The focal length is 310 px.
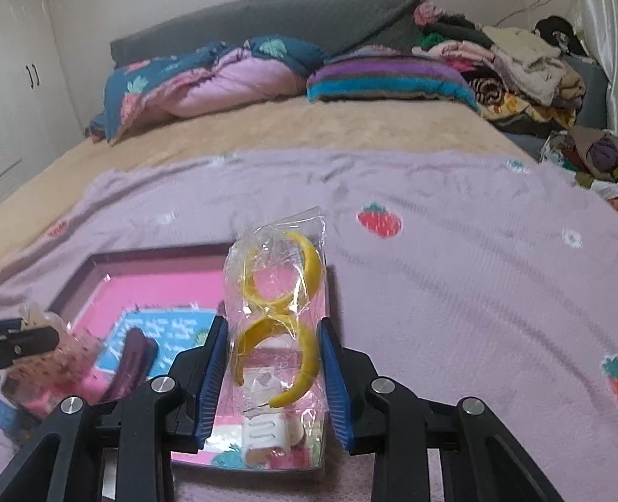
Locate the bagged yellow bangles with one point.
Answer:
(280, 312)

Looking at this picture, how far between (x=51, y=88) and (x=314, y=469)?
3080 millimetres

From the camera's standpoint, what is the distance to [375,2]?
141.1 cm

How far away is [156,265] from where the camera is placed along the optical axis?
1.119ft

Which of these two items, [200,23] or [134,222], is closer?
[134,222]

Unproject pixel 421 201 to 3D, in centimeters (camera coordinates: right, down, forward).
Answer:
(15.8, -6.8, 40.8)

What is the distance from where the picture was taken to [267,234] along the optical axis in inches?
6.20

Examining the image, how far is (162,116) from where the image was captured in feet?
3.688

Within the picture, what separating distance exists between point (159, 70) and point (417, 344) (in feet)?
4.485

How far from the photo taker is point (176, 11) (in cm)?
158.0

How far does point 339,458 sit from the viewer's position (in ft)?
0.564

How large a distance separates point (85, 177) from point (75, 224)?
0.461 m

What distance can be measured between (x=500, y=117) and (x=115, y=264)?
157.4cm

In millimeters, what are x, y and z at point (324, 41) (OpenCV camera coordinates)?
(132, -1270, 1567)

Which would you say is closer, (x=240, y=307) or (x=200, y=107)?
(x=240, y=307)

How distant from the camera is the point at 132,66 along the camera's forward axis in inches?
42.72

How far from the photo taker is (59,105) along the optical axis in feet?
5.987

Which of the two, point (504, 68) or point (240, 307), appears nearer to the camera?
point (240, 307)
